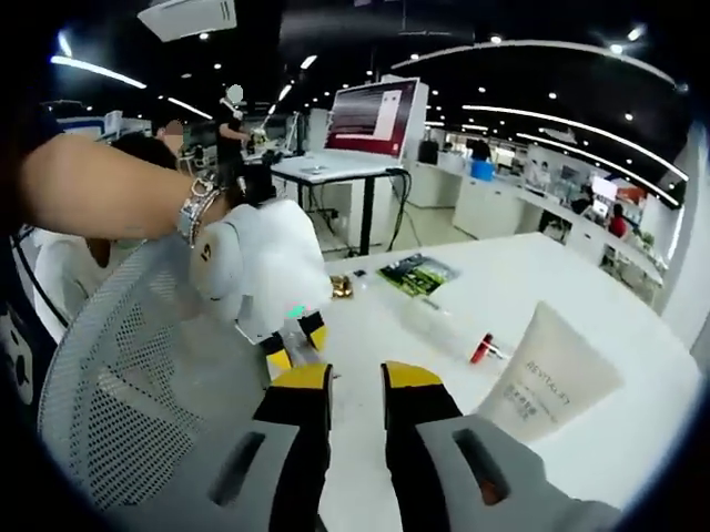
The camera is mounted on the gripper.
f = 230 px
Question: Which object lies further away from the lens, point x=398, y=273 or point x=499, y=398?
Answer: Point x=398, y=273

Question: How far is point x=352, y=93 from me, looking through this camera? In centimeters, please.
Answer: 60.6cm

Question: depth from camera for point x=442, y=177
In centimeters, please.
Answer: 340.2cm

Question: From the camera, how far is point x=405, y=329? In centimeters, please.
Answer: 32.1cm

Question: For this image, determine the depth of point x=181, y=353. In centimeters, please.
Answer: 23.1cm

